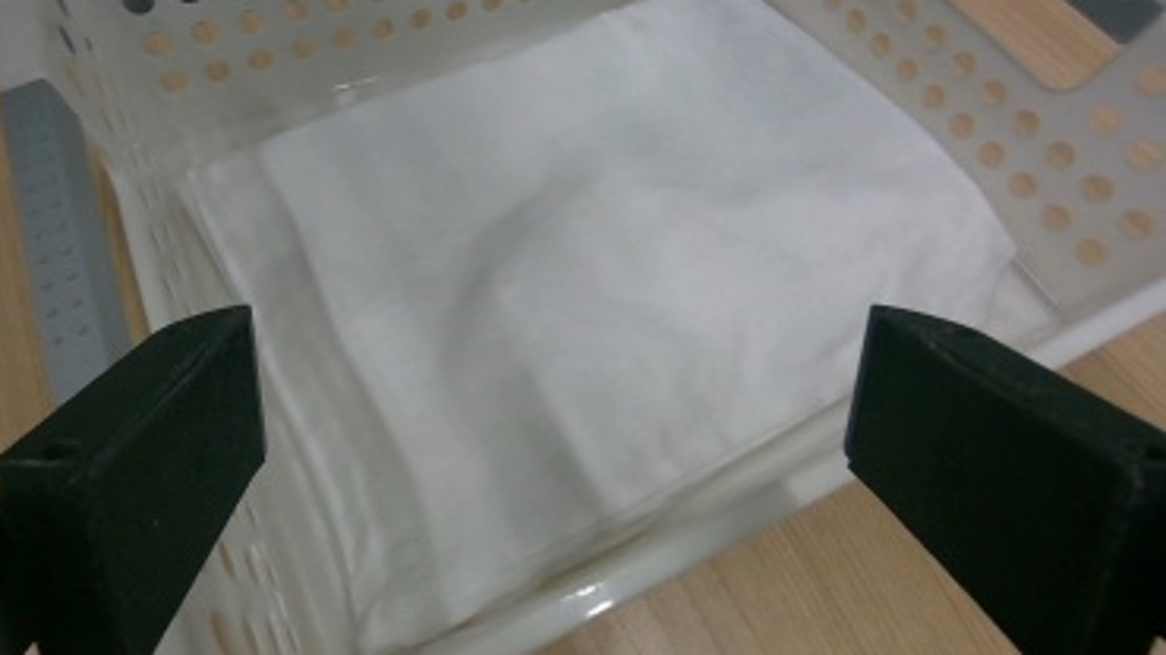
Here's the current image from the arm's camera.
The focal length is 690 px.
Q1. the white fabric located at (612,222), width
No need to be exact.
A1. Something like 224 mm.

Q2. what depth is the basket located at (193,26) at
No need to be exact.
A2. It's roughly 216 mm from the lens.

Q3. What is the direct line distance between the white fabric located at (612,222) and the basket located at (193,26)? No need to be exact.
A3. Approximately 146 mm.

